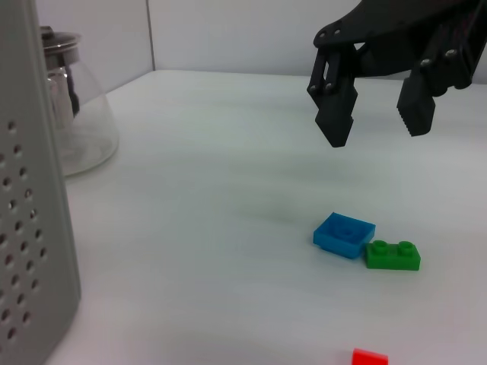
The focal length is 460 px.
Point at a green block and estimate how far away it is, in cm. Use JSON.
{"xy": [392, 256], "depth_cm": 29.0}
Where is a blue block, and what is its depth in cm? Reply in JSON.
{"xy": [344, 233], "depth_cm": 31.1}
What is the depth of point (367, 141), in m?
0.49
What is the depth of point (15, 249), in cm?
19.5
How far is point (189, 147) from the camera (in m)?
0.48
